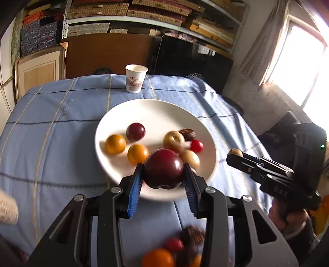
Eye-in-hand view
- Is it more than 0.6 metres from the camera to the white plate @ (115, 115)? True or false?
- false
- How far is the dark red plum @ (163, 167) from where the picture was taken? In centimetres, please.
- about 10 centimetres
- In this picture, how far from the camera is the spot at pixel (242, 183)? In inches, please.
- about 10 inches
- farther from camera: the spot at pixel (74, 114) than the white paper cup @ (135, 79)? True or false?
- false
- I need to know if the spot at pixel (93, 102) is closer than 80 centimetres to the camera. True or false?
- true
